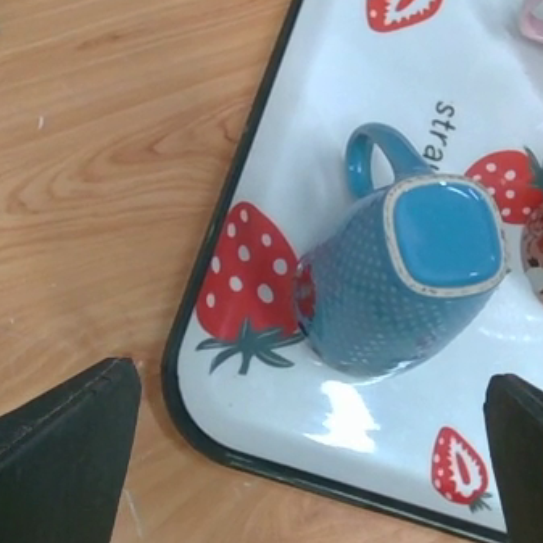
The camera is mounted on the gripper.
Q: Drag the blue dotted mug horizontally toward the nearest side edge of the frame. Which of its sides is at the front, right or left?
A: right
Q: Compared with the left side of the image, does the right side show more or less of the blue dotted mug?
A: more
